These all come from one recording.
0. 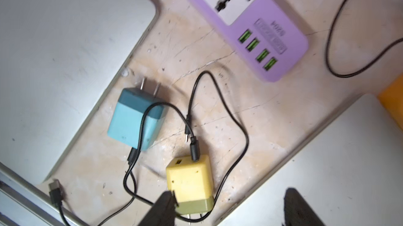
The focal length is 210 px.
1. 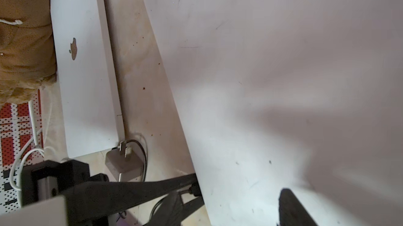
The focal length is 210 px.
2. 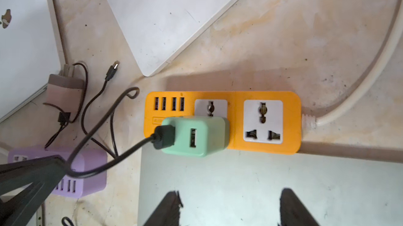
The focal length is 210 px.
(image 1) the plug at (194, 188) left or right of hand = left
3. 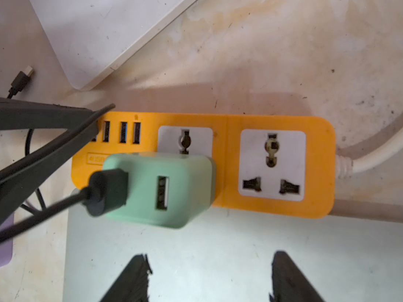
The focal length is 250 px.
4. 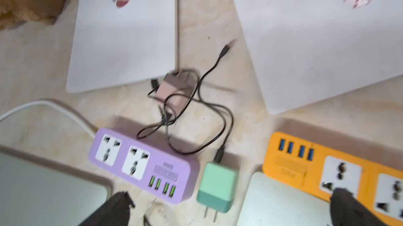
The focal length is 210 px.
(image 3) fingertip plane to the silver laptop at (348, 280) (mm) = 25
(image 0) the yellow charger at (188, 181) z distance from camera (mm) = 190
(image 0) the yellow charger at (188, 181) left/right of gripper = left
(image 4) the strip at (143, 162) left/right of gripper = left
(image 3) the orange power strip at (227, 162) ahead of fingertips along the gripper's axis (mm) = 56
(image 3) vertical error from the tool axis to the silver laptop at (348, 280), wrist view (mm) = down 37
